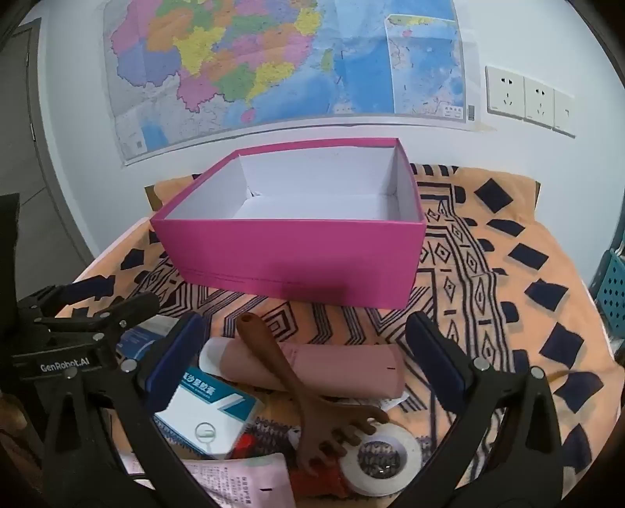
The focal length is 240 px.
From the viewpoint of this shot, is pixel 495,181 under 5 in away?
No.
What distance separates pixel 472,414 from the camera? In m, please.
It's 0.041 m away.
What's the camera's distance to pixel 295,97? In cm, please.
Its depth is about 37.2 cm.
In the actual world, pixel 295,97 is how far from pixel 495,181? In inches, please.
About 15.4 in apart.
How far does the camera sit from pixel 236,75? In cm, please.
36.8 cm.
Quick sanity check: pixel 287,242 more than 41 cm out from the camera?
No.
